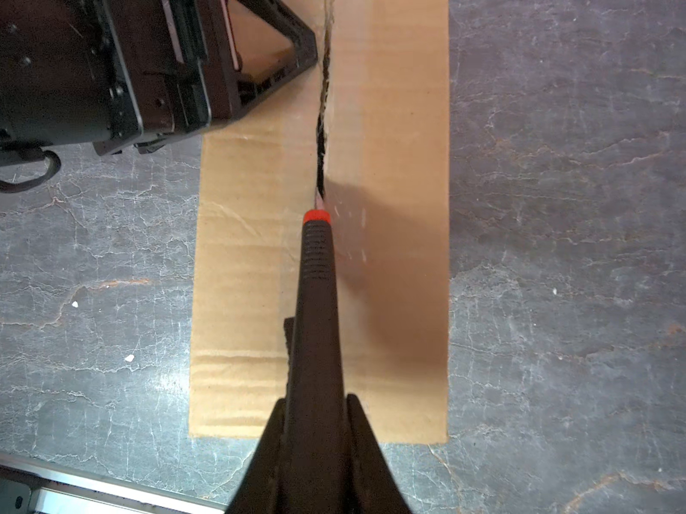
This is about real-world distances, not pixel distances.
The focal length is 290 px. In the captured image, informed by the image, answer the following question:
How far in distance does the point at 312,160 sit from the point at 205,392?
12.0 centimetres

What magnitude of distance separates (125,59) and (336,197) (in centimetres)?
9.8

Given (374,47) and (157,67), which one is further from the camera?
(374,47)

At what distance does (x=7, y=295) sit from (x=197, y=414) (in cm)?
31.8

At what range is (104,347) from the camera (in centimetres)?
28.1

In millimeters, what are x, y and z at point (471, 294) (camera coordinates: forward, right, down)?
(326, 134, 37)

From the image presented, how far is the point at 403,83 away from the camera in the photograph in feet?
0.509

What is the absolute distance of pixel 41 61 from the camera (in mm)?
90

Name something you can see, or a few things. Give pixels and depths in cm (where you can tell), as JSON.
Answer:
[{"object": "utility knife", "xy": [317, 267]}, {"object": "express box", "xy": [391, 267], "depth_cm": 15.0}]

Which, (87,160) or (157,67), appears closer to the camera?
(157,67)

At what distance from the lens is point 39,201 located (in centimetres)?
28.0

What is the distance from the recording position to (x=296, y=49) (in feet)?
0.474

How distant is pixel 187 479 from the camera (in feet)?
0.933

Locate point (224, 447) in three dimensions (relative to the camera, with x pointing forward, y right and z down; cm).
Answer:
(29.0, -12.2, 18.3)

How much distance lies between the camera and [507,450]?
0.322 meters

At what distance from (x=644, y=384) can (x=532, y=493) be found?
0.158 meters

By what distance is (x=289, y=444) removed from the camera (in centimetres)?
6.0
